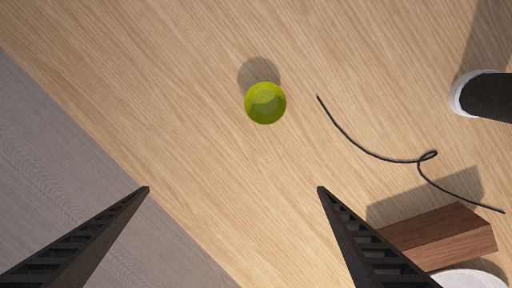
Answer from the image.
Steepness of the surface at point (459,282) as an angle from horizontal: 0°
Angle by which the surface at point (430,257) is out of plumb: 90°
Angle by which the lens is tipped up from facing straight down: 19°
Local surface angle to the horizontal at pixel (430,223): 90°
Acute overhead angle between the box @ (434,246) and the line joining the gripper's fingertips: 29°
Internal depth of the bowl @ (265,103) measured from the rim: 1.2 inches
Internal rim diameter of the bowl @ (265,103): 3.3 inches
